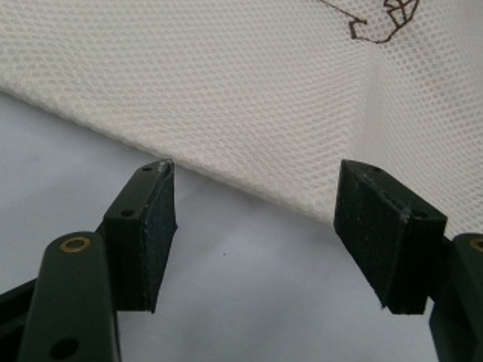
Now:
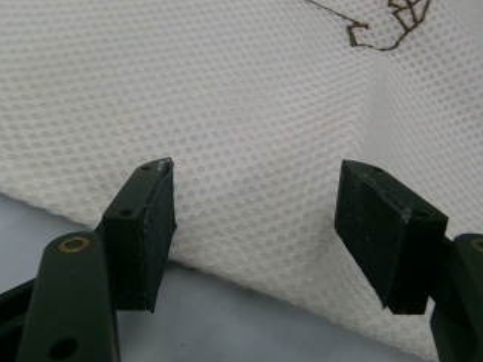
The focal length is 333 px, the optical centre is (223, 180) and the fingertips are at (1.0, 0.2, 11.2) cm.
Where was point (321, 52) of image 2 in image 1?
[326, 41]
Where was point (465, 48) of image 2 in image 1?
[443, 43]
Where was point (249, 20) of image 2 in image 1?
[258, 13]
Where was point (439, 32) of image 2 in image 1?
[423, 30]
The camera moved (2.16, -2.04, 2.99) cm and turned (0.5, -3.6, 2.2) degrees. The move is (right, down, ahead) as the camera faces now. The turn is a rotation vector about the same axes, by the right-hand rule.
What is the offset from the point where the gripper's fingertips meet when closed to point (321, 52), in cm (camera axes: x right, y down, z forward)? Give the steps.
Match in image 1: (326, 41)
Lens distortion: small
With the camera's turn undone = (326, 41) rotated by (-0.5, 3.6, -2.2) degrees = (343, 37)
Disparity in x = 343 - 321 = 22 px
Pixels from centre = 343 - 223 = 120 px
Depth = (focal length * move right - pixels from centre * move ahead) / disparity = (333 * 2.16 - 120 * 2.99) / 22 = (719.28 - 358.8) / 22 = 360.48 / 22 = 16.4 cm
Right of the camera = (x - centre x) * depth / focal length = (321 - 223) * 16.4 / 333 = 4.8 cm
Down from the camera = (y - centre y) * depth / focal length = (52 - 180) * 16.4 / 333 = -6.3 cm
Offset = (right, down, depth) - fingertips = (4.8, -6.3, 16.4) - (1.0, 0.2, 11.2) = (3.8, -6.5, 5.2) cm
If I closed now, would that point be between the fingertips? no
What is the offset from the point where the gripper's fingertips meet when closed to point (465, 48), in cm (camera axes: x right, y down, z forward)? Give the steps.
Match in image 1: (443, 43)
Lens distortion: small, but the parallax is too slight for a reliable depth
Depth ≈ 16.9 cm
Right of the camera ≈ 12.4 cm
Down from the camera ≈ -6.8 cm
Offset = (right, down, depth) - fingertips = (12.4, -6.8, 16.9) - (1.0, 0.2, 11.2) = (11.4, -7.0, 5.7) cm
If I closed now, would that point be between the fingertips? no
